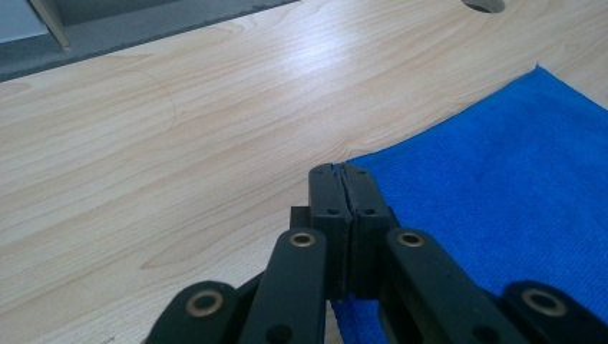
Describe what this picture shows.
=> A black gripper with its fingers closed is held over a light wood-grain table with a blue cloth spread on it.
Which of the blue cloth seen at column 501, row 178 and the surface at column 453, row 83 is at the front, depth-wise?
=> blue cloth seen at column 501, row 178
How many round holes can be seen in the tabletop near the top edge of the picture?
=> There is one round hole.
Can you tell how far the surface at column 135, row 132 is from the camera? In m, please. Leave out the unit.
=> 0.207
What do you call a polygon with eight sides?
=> An octagon
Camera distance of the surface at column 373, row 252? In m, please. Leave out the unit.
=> 0.084
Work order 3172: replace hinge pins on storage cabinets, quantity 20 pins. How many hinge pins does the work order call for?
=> The work order calls for 20 hinge pins.
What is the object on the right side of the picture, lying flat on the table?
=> A blue cloth
